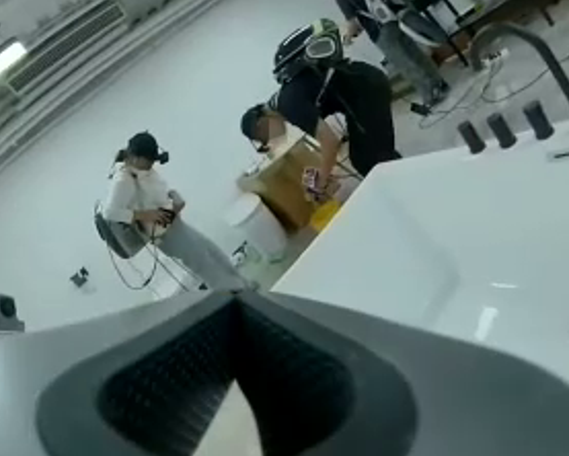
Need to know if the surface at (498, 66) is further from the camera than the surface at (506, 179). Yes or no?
yes
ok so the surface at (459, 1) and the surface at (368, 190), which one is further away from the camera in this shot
the surface at (459, 1)
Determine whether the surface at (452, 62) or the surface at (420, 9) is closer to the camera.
the surface at (420, 9)
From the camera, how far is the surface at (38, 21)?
1.52 m
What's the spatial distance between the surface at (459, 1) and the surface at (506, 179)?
2.93 m
